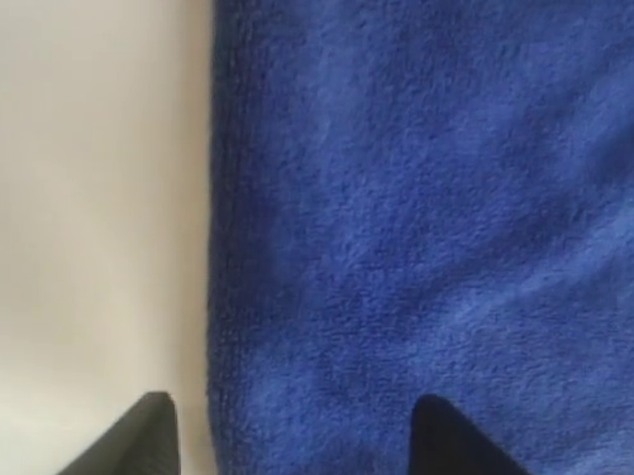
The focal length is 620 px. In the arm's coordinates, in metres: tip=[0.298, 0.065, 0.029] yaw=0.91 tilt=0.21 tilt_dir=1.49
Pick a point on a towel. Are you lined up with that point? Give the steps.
Towel: pixel (456, 182)
Where the gripper would land: (282, 420)
Error right in the image: about 0.035 m
Error up in the image: about 0.048 m
Image right, in the arm's axes = (cos(yaw), sin(yaw)) = (cos(0.91), sin(0.91)) = (0.614, 0.790)
Image up, in the arm's axes = (-sin(yaw), cos(yaw)) = (-0.790, 0.614)
Move = error right * image right + error up * image up = 0.035 * (0.614, 0.790) + 0.048 * (-0.790, 0.614) = (-0.016, 0.057) m
New position = tip + move = (0.298, 0.065) + (-0.016, 0.057) = (0.282, 0.122) m
Length of the move = sqrt((-0.016)^2 + 0.057^2) = 0.059 m
Lined up (within 0.02 m)? 0.059 >= 0.02, so no
